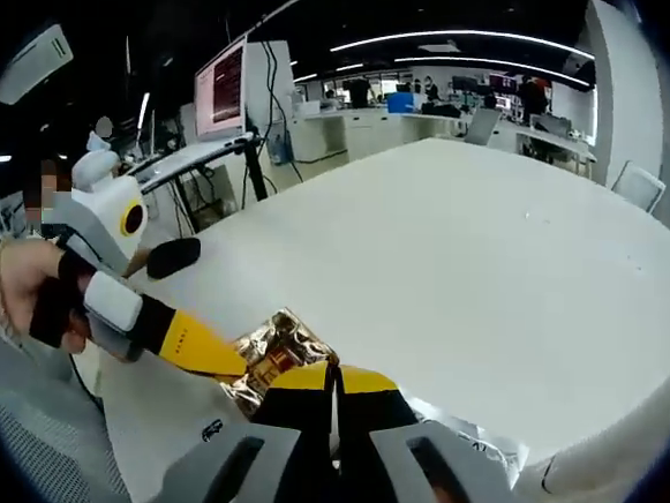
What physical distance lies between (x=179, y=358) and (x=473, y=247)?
0.998 feet

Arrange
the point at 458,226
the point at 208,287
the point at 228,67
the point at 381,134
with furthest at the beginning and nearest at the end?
the point at 381,134 > the point at 228,67 > the point at 458,226 > the point at 208,287

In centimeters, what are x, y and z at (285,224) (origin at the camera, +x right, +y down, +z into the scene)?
(-7.7, -4.2, 37.4)

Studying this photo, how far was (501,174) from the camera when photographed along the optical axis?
47.9 centimetres

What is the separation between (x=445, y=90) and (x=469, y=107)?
0.674 m

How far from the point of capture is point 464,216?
330 mm

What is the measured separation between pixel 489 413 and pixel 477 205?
333mm

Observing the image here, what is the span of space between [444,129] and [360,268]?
2.628 metres

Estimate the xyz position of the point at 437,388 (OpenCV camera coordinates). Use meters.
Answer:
(0.072, 0.095, 0.140)

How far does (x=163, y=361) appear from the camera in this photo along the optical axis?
0.177 m

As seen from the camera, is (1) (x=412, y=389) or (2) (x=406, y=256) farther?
(2) (x=406, y=256)

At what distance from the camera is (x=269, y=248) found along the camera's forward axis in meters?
0.320

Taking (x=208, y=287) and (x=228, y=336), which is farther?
(x=208, y=287)

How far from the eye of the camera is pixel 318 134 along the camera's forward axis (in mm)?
3292

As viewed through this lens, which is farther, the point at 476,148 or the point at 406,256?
the point at 476,148

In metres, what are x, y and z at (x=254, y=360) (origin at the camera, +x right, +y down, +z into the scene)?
(-0.042, 0.057, 0.114)

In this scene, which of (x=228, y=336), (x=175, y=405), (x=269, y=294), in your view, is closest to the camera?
(x=175, y=405)

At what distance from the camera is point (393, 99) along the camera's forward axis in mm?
2253

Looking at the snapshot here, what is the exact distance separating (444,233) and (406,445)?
29.0cm

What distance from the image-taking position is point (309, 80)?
4467 mm

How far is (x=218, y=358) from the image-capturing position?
0.098 meters

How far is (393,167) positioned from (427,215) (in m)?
0.259

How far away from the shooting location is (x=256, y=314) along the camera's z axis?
0.223 m
